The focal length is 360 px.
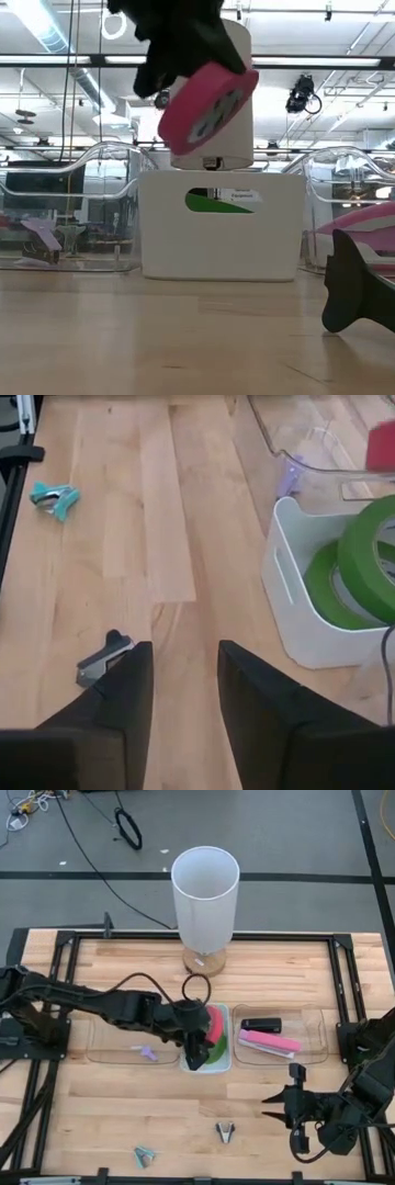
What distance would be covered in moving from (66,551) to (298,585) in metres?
0.239

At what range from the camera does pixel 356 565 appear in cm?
31.6

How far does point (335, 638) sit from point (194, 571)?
0.516 ft

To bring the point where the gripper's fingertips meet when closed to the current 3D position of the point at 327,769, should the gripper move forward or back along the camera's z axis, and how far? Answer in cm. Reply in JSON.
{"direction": "back", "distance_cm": 5.6}

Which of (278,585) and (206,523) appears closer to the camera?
(278,585)

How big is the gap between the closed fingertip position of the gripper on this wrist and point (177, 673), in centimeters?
20.5

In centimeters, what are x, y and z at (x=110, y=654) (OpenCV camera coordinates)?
(-7.3, 5.2, 29.1)

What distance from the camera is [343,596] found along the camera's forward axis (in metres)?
0.330

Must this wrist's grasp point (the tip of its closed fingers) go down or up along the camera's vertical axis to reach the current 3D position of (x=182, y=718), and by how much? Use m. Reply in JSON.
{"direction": "down", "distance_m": 0.082}

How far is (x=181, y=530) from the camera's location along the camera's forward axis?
1.330 feet

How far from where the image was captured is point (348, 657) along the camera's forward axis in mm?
302

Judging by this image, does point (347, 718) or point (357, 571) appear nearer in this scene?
point (347, 718)

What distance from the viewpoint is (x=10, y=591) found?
337 mm

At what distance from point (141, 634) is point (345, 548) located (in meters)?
0.194

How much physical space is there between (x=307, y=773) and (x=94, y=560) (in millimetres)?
343

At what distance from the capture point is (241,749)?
0.284ft

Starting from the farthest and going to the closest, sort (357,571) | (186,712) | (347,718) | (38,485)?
(38,485)
(357,571)
(186,712)
(347,718)

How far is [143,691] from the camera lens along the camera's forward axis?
0.245 ft

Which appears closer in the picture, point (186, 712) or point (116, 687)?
point (116, 687)

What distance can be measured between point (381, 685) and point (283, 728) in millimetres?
296

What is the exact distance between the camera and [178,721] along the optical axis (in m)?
0.285

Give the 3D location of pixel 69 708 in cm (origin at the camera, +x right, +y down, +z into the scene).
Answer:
(-2.3, 2.1, 6.2)

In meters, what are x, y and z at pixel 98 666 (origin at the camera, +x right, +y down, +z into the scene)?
(-0.083, 0.062, 0.288)

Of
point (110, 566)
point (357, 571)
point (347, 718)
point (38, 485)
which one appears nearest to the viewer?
point (347, 718)

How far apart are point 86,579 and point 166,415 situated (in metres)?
0.326

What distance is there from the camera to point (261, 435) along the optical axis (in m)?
0.526

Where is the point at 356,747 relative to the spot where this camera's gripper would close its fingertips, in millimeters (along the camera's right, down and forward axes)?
(23, 0, -62)
